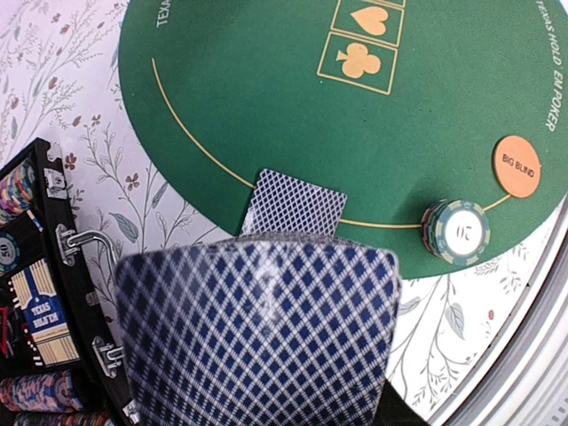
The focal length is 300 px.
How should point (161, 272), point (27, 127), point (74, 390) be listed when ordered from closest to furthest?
point (161, 272)
point (74, 390)
point (27, 127)

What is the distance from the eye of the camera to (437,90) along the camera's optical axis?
7.79 inches

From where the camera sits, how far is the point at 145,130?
0.221m

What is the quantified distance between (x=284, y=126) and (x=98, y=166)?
16.2 centimetres

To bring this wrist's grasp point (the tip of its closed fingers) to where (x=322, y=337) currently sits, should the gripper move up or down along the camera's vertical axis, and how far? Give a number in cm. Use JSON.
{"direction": "up", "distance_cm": 2.6}

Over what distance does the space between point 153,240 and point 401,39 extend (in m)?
0.251

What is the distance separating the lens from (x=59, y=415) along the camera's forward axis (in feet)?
0.616

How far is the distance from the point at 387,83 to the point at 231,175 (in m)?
0.133

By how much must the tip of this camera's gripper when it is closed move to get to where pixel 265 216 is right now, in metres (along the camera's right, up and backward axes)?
(-0.011, 0.046, -0.106)

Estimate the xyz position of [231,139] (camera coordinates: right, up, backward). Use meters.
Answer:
(-0.036, 0.050, -0.212)

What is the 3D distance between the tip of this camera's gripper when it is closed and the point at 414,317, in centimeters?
13.9

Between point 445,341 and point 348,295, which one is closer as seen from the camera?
point 348,295

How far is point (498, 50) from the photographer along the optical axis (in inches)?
7.59

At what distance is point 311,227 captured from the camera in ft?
0.643

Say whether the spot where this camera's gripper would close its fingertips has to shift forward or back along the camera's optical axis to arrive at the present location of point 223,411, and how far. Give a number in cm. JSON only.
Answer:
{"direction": "back", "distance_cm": 3.9}

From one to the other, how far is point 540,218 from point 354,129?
0.561 feet

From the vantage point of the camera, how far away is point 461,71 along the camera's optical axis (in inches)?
7.72

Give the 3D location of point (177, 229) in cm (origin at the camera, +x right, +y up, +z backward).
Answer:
(-7.6, -1.5, -21.4)

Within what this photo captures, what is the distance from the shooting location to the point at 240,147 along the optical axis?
0.692ft

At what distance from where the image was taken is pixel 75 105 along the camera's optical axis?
234 millimetres

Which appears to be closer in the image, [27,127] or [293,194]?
[293,194]

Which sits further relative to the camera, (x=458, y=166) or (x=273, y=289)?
(x=458, y=166)

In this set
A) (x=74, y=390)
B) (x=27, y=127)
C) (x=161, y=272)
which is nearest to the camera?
(x=161, y=272)

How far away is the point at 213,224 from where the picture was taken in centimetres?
21.1

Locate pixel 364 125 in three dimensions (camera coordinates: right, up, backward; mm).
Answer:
(58, 59, -202)

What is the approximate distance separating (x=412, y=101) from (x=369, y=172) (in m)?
0.065

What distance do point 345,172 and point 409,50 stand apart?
0.116 m
